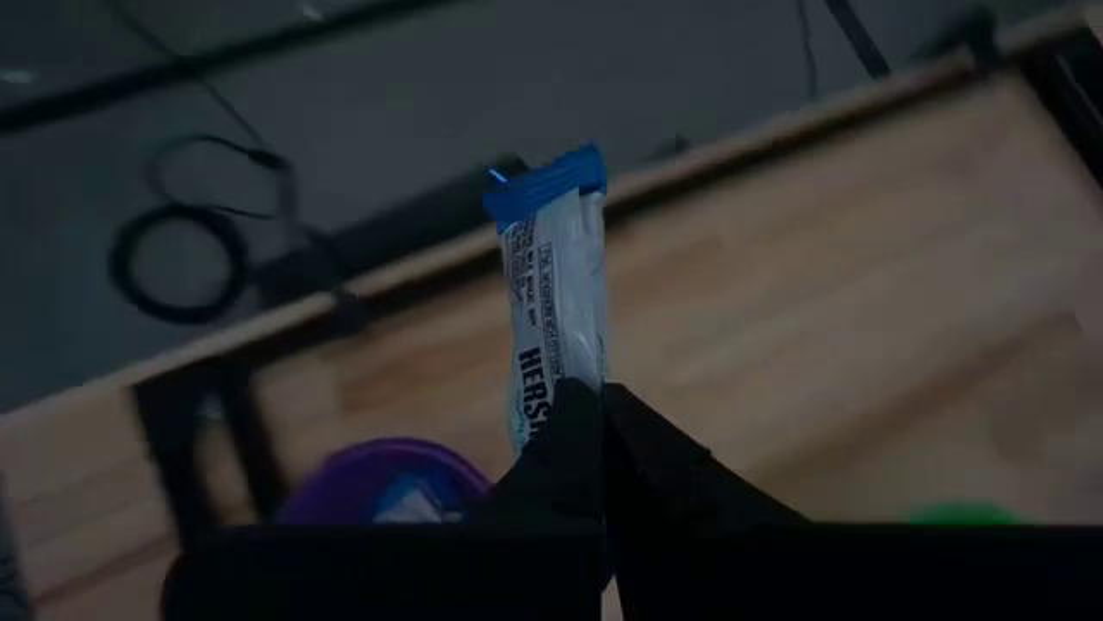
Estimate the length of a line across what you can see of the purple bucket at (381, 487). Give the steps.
Real size ≈ 10.9 cm
Edges: (305, 481), (488, 481)
Size in the image = 488 − 305 = 183 px
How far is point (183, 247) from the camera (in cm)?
132.9
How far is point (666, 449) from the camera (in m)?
0.076
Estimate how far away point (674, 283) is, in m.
0.508
